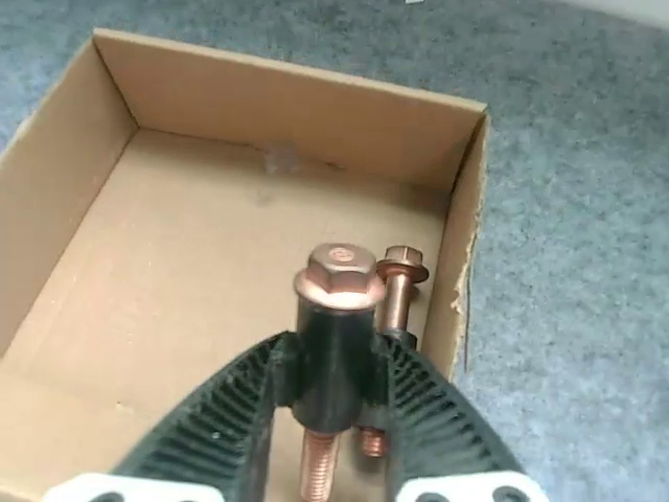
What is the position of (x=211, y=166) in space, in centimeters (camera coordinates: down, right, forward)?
(-3.7, -6.0, 20.9)

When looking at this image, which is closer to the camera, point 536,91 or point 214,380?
point 214,380

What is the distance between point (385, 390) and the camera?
0.102 meters

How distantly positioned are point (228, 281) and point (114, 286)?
1.74 inches

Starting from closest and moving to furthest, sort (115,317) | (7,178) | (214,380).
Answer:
(214,380) < (7,178) < (115,317)

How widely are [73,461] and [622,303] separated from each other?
206 mm

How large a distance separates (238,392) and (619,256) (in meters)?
0.167

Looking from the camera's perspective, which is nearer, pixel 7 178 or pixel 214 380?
pixel 214 380

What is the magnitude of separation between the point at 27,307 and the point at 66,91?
0.081 meters

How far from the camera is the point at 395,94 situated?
16.6 centimetres

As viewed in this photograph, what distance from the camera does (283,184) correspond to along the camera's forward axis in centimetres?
20.5

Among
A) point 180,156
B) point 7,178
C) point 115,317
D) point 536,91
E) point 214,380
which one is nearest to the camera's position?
point 214,380

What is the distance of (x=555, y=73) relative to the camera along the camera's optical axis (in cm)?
23.8

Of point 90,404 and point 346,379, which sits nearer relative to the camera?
point 346,379

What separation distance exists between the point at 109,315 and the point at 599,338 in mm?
186

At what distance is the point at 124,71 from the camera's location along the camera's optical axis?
0.186 metres

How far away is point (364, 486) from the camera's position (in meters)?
0.156

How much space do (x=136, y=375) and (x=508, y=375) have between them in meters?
0.135

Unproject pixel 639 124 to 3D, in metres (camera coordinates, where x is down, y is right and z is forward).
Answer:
(-0.060, 0.138, 0.224)

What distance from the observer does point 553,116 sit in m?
0.226

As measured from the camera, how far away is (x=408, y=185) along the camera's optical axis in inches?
8.10

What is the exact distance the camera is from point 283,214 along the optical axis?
19.9 centimetres

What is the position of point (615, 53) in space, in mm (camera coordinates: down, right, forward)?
(-102, 139, 244)
